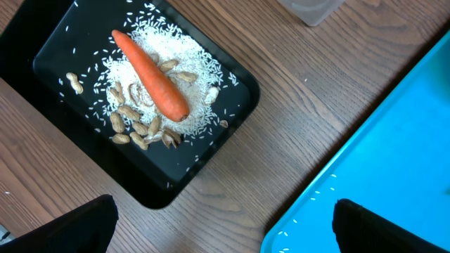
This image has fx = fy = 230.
Query: If you stood opposite the camera facing the lens, which side is the black tray at x=38, y=59 on, left or right?
1: right
2: left
Result: 1: right
Query: From the camera's perspective, should a hand pushing the carrot at x=169, y=100 sideways toward the gripper start on its right or left side?
1: left
2: right
Result: 1: left
